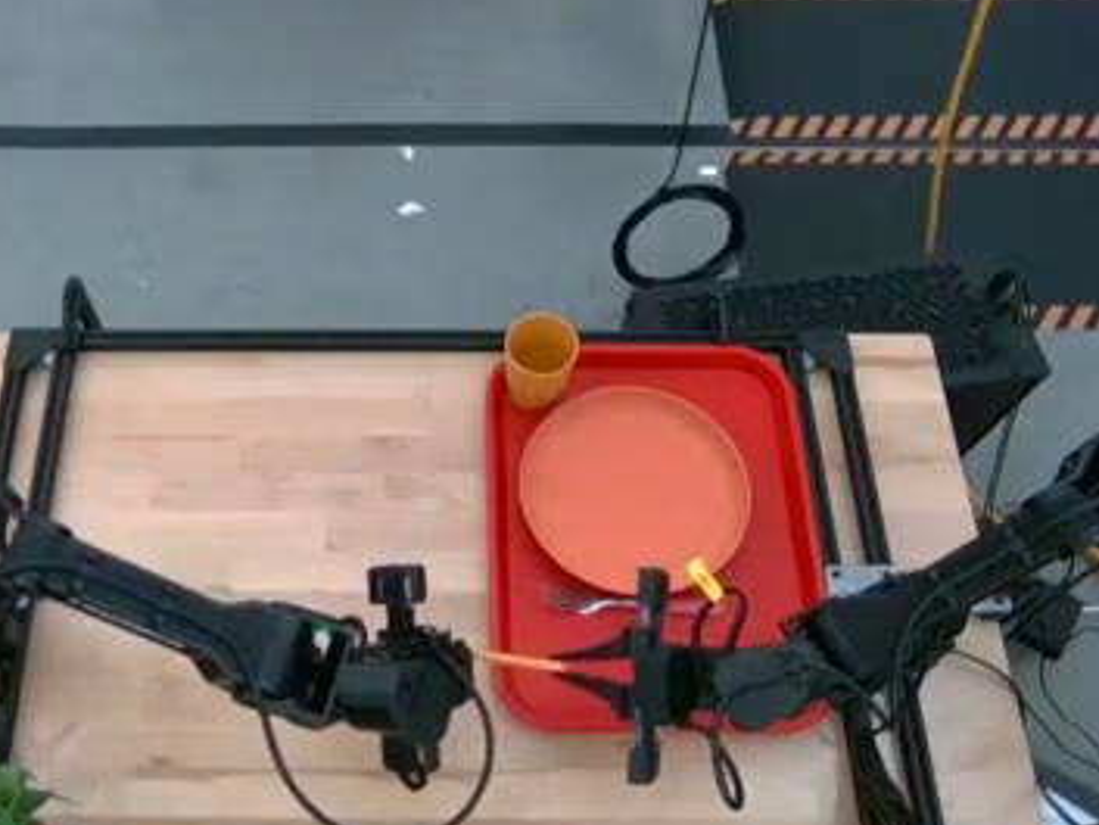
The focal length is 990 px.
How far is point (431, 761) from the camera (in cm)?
85.6
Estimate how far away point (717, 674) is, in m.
0.81
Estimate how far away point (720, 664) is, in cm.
80.9
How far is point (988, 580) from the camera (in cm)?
72.3
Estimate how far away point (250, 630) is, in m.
0.72
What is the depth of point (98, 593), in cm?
67.7
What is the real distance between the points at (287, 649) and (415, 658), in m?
0.13
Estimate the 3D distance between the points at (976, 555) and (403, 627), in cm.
45.2
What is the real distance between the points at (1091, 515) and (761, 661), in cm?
24.5
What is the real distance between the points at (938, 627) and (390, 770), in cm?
49.9
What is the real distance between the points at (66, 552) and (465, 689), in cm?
33.1
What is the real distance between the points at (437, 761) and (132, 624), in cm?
31.4
